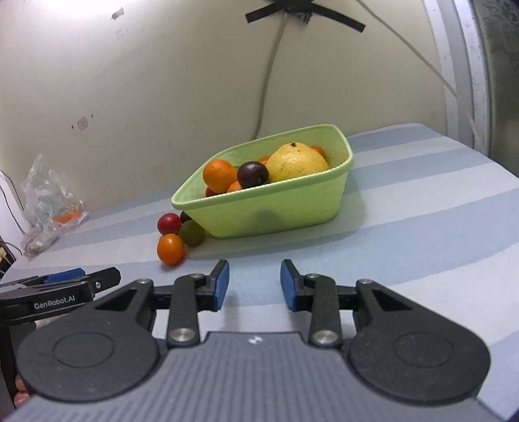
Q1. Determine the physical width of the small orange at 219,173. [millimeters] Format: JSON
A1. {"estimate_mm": 34}

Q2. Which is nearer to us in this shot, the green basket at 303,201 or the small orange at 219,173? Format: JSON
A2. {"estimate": "green basket"}

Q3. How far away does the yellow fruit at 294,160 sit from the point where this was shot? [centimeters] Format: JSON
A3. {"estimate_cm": 20.9}

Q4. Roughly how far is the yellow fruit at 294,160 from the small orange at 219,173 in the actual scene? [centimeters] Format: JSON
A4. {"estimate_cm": 7.9}

